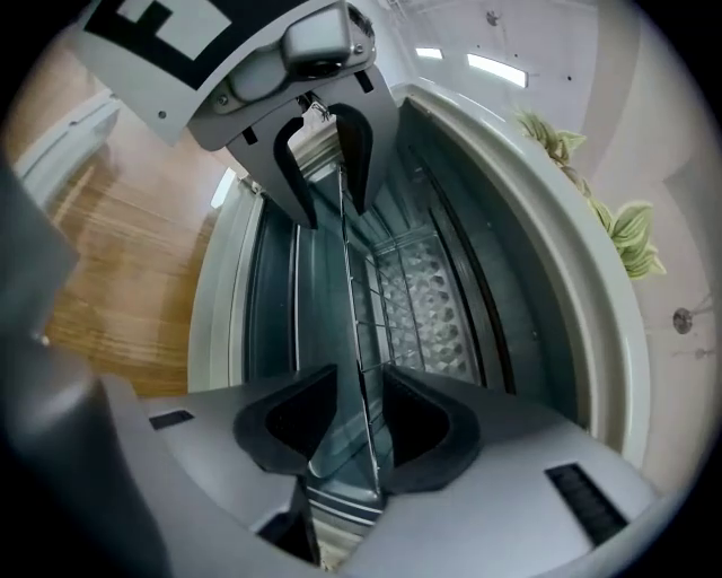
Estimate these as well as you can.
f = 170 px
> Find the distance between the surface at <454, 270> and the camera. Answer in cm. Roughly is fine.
Looks like 23 centimeters.
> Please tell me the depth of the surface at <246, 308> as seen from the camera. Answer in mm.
The camera is 146 millimeters from the surface at <246, 308>.
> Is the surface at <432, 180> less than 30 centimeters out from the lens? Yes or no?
Yes
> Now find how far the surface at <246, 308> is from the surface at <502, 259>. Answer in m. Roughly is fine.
Straight line: 0.20 meters.
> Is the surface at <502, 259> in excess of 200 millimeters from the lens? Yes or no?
No
